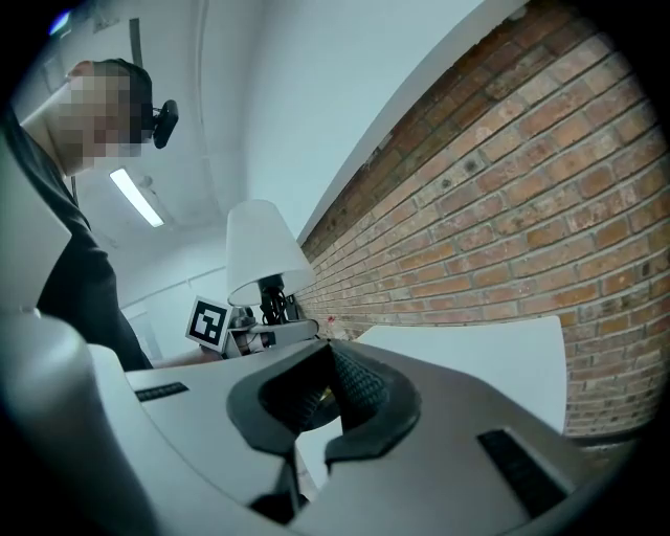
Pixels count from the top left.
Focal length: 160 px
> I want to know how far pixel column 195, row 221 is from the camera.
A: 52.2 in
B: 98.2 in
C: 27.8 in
B
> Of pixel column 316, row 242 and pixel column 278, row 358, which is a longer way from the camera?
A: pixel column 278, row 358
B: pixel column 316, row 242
B
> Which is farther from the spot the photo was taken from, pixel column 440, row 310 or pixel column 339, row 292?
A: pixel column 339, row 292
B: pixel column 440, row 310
A
